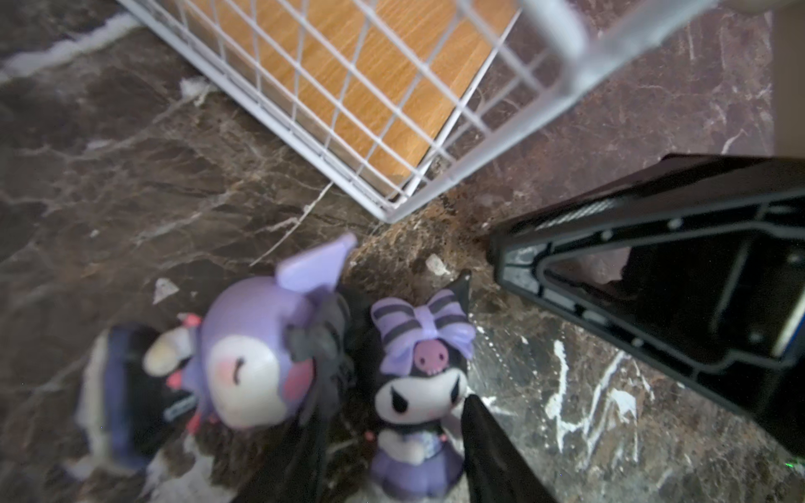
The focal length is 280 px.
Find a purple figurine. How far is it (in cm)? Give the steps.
Position in the image: (417, 351)
Opposite edges: (358, 378), (466, 388)
Size in the image = sqrt((466 - 358)^2 + (388 - 378)^2) = 108 px
True size ≈ 3.3 cm
Depth = focal length * true size / size in the image = 280 * 3.3 / 108 = 8.6 cm
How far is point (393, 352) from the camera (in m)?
0.083
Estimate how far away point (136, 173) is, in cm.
8.7
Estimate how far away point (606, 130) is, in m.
0.174
